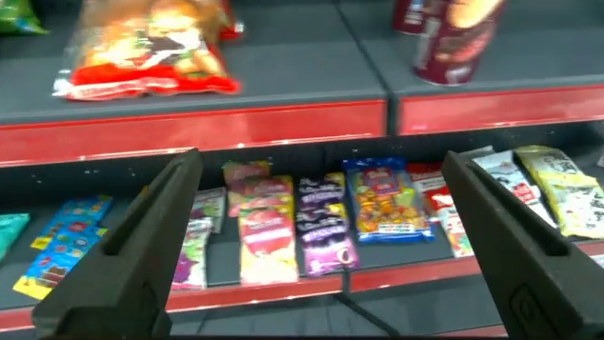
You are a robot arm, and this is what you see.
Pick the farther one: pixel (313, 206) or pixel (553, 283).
Pixel (313, 206).

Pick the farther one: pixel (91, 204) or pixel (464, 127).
Pixel (91, 204).

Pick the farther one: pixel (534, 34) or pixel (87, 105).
Pixel (534, 34).

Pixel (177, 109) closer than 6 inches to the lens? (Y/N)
N.

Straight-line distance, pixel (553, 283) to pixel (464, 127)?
Approximately 12.2 inches.

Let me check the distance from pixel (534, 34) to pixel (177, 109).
Approximately 19.3 inches.

